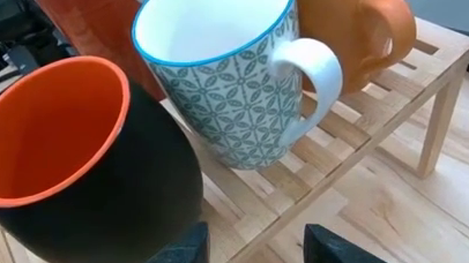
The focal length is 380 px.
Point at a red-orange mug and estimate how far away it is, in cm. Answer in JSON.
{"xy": [68, 163], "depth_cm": 22.8}
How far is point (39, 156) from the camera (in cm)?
21.4
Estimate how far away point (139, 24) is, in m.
0.203
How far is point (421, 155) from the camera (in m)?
0.381
